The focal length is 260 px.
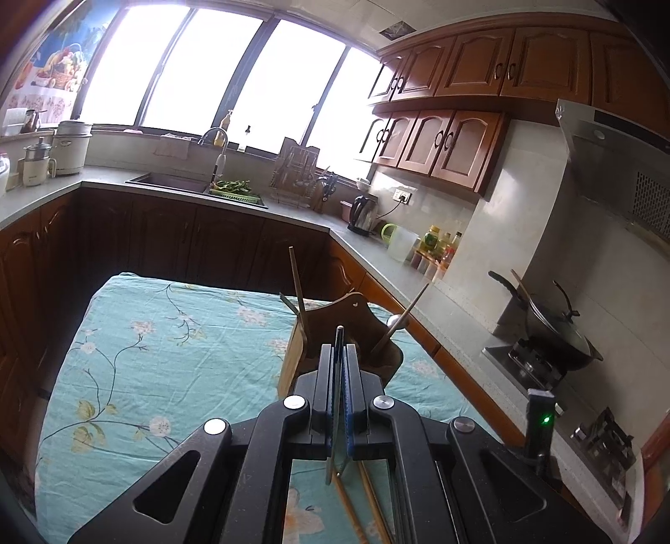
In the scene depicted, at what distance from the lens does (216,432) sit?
0.06 meters

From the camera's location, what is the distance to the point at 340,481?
0.28m

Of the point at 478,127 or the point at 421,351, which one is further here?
the point at 478,127

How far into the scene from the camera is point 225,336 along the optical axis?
0.44m

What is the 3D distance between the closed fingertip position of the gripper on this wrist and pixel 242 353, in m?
0.34

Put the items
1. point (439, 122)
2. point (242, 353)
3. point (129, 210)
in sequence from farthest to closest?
point (439, 122), point (129, 210), point (242, 353)

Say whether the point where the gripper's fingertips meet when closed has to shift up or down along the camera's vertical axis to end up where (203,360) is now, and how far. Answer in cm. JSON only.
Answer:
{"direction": "down", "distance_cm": 7.9}

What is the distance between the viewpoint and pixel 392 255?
1449 mm

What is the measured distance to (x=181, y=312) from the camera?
43.9cm

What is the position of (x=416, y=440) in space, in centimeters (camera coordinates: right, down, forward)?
(2.1, 4.1, 6.2)

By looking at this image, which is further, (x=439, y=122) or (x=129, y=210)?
(x=439, y=122)

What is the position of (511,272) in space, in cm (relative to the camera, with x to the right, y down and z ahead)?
(68.4, -6.1, 88.5)

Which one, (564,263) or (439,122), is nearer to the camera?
(564,263)

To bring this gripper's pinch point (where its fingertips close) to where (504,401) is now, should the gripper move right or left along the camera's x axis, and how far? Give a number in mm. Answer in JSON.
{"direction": "right", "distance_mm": 406}

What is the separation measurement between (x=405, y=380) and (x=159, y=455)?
18.24 inches

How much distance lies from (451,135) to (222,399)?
155.9 centimetres

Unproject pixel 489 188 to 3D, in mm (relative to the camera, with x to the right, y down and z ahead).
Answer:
(693, -453, 1010)

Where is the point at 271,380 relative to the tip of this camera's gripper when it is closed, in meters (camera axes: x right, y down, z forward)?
(-0.102, 0.110, 0.263)

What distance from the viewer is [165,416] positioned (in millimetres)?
257

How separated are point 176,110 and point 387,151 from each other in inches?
61.10

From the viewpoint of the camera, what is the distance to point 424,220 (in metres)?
1.69

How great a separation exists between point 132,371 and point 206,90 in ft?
6.14

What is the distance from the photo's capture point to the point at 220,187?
4.446 feet

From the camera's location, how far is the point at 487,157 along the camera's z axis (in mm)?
997

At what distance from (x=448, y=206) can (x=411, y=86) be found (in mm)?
893

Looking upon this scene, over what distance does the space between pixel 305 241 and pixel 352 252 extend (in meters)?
0.30

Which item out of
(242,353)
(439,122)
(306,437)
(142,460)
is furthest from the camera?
(439,122)
